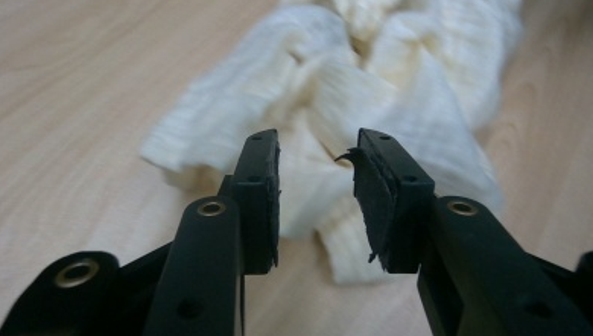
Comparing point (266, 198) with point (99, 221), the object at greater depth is point (99, 221).
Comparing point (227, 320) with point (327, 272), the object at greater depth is point (327, 272).
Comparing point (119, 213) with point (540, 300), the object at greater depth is point (119, 213).
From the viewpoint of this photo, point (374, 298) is 145 mm away.
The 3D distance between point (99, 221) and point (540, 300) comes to 160 mm.
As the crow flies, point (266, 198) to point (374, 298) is 93 mm.
